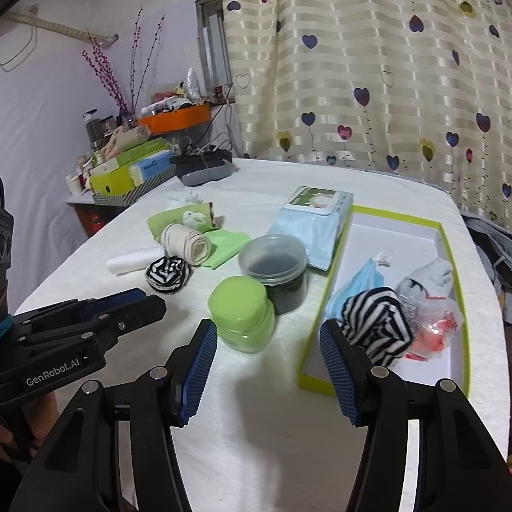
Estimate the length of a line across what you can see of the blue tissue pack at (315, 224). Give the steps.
True span ≈ 7.8 cm
Edge pixels: (278, 212), (340, 233)
Span in pixels = sqrt((340 - 278)^2 + (233 - 212)^2) = 65 px
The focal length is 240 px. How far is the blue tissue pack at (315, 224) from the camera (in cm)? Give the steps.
Depth = focal length * true span / span in pixels = 240 * 7.8 / 65 = 28.8 cm
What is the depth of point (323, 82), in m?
0.58
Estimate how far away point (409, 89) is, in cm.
48.1
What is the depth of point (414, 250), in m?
0.31
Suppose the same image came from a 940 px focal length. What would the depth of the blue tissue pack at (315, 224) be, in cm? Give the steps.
Depth = focal length * true span / span in pixels = 940 * 7.8 / 65 = 112.8 cm
